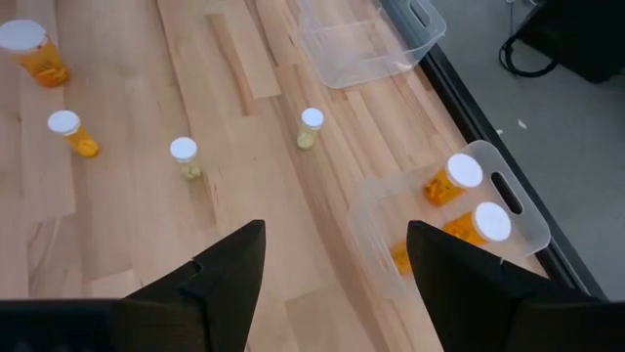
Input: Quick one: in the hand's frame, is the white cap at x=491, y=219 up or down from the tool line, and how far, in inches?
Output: 4.4in down
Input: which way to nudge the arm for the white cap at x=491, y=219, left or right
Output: right
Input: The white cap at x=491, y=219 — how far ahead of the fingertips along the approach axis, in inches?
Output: 8.7in
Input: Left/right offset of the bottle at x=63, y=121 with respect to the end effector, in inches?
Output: 10.3in left
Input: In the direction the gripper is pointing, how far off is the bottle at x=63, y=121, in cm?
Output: 22.4cm
